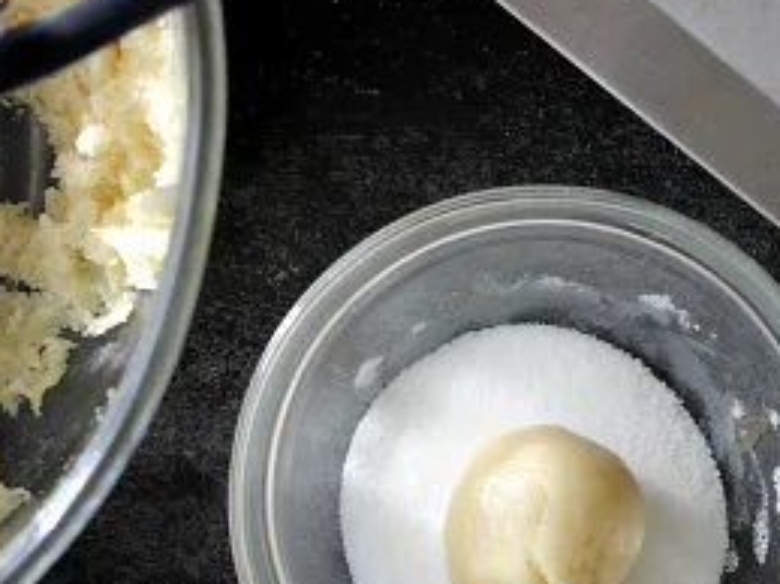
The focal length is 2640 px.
The distance between the camera and the glass bowl rim at x=302, y=353 comes out to 519 millimetres.
